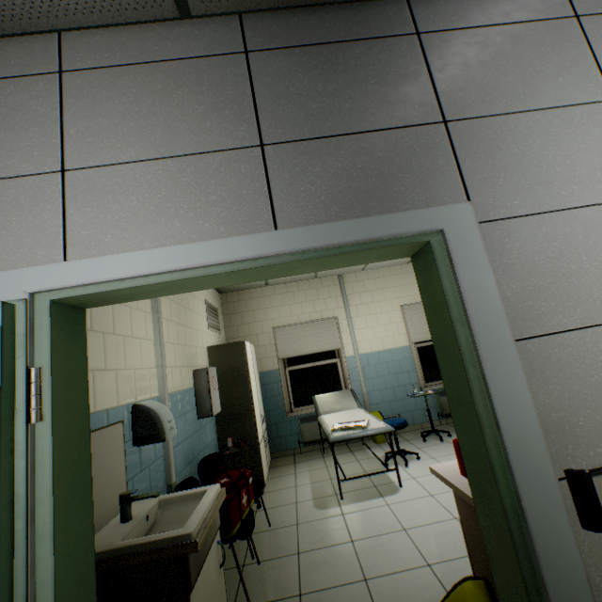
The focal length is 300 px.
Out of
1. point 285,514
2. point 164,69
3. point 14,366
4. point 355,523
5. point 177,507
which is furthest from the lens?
point 285,514

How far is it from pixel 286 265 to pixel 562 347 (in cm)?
110

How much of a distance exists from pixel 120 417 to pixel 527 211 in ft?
8.58

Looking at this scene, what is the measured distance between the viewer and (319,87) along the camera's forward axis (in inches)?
53.0

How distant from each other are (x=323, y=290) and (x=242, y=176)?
16.8 ft

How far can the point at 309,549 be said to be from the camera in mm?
2750

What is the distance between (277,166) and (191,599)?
78.8 inches

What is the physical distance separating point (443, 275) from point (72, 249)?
1.44 meters

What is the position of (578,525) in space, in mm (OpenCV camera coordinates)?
(945, 766, 1027)

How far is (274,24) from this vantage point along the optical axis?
4.62ft

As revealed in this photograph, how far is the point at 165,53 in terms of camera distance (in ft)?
4.45

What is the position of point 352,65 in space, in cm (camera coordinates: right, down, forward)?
(23, -108, 138)

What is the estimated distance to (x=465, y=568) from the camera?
2.21m

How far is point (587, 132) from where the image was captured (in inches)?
53.0

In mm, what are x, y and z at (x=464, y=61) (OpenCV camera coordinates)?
(760, -1115, 1401)

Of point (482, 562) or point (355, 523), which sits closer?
point (482, 562)

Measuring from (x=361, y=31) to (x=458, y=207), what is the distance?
98 cm

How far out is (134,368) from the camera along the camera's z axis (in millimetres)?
2354

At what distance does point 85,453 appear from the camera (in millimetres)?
1158

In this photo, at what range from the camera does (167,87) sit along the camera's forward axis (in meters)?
1.32

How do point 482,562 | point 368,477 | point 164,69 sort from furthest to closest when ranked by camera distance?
point 368,477
point 482,562
point 164,69

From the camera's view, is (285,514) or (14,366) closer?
(14,366)

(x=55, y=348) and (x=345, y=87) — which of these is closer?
(x=55, y=348)
